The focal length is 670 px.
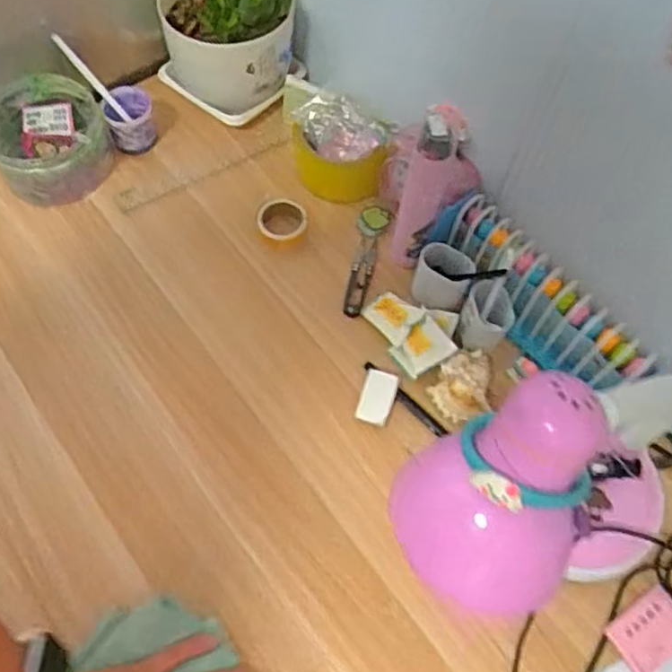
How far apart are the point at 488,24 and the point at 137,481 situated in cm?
69.7

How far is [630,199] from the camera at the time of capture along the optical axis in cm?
57.9

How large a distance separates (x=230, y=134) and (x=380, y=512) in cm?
44.5

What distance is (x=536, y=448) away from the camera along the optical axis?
344 millimetres

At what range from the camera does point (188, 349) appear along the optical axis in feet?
2.06

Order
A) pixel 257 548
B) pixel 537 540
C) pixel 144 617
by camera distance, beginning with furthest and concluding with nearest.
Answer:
pixel 257 548 > pixel 144 617 > pixel 537 540

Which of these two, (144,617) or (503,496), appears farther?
(144,617)

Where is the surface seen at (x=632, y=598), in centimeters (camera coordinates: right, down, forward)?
(24.2, 21.4, 55.0)

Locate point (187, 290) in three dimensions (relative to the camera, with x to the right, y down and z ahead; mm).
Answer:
(-147, -45, 656)

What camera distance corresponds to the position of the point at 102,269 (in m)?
0.66

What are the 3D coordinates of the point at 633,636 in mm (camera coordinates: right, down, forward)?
(236, 238, 536)

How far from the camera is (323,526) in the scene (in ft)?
1.87

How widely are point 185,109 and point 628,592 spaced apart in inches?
25.53

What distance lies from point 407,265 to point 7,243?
407 millimetres

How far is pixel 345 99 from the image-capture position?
0.69 metres

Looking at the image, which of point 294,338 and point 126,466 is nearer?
point 126,466

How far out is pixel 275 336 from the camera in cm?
64.5

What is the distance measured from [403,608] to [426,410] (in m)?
0.17

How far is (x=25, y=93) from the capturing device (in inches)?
27.57

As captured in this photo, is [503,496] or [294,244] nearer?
[503,496]

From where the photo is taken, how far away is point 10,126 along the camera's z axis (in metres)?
0.71

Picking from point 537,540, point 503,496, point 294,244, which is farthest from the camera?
point 294,244

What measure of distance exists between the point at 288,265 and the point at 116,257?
0.17 meters
